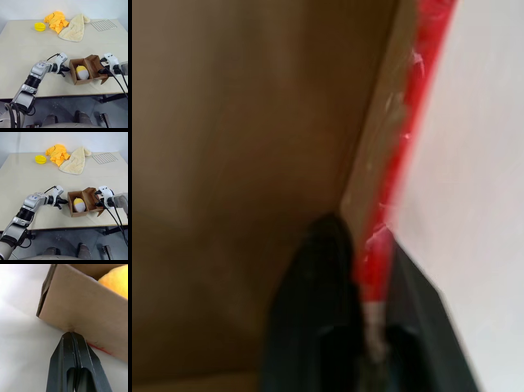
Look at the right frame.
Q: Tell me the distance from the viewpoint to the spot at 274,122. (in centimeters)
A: Depth: 8.9 cm.
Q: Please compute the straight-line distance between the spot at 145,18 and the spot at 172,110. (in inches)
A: I'd say 0.9 in.
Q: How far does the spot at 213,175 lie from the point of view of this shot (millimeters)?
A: That's 88 mm.
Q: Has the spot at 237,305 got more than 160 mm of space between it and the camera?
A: nope
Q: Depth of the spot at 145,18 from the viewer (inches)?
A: 3.1 in or so.
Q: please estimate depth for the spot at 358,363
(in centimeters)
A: That's 6.2 cm.
